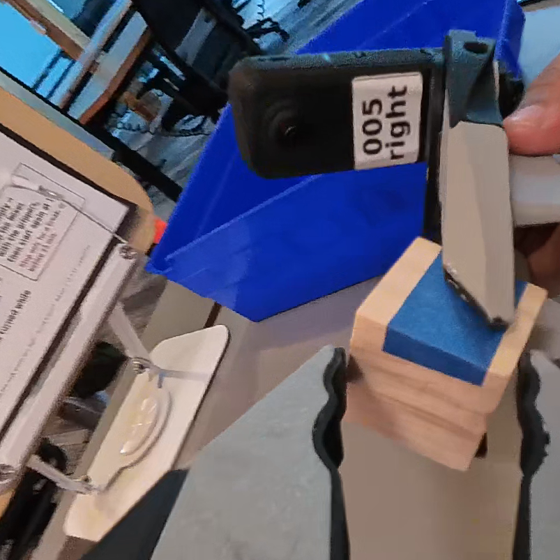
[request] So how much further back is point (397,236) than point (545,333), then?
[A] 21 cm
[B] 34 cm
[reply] A
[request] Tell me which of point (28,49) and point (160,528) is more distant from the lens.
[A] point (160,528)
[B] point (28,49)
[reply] B
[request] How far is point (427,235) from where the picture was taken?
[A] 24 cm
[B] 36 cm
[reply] A
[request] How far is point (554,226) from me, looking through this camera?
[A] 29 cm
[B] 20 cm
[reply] B
